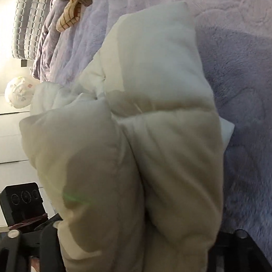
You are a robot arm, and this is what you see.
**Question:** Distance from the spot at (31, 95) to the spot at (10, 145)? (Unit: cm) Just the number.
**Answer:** 71.0

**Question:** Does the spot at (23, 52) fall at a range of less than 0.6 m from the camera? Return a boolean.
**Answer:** false

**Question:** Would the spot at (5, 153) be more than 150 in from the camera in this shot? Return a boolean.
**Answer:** false

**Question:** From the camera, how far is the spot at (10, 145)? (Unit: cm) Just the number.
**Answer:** 162.9

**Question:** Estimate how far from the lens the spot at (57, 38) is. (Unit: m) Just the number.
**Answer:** 0.728

